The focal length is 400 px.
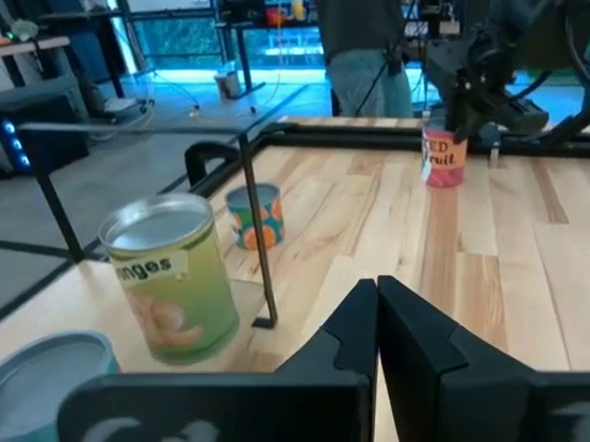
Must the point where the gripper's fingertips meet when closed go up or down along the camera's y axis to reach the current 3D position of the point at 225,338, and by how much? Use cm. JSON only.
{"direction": "down", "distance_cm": 6.3}

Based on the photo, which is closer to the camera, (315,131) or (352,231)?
(352,231)

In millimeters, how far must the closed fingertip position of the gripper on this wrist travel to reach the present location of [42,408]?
185

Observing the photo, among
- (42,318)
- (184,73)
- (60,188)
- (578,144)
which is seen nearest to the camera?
(42,318)

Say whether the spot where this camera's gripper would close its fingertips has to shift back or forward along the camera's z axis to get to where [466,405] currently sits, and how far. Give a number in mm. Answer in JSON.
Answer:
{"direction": "back", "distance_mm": 60}

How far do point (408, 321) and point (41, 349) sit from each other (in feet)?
0.752

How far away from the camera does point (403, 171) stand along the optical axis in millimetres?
617

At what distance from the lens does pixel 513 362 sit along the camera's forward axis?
58 millimetres

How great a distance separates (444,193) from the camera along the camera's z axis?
21.21 inches

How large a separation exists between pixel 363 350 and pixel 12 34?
4.308 m

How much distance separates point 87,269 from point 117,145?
3677mm

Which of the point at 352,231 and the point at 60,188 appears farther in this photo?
the point at 60,188

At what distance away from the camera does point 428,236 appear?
1.491 ft

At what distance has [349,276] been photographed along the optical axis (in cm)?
40.9

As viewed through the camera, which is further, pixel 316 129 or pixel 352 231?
pixel 316 129

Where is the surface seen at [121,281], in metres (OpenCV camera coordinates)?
(-0.103, 0.037, 0.250)

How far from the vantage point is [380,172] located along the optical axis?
621 millimetres

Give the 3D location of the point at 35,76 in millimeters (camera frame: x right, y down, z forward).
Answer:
(-2278, -1275, 3763)

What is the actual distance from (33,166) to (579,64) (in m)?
0.486

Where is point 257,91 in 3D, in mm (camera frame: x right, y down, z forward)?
(-427, -1532, 4790)

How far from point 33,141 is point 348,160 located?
447 mm

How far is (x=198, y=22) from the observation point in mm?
4823

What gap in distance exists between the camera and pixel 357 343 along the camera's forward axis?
67mm

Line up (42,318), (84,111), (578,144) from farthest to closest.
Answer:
(84,111) > (578,144) > (42,318)

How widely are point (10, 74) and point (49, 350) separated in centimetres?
423.4

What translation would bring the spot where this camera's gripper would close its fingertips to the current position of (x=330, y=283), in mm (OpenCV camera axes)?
(15, 43, 295)

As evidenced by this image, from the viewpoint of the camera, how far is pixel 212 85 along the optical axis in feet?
17.059
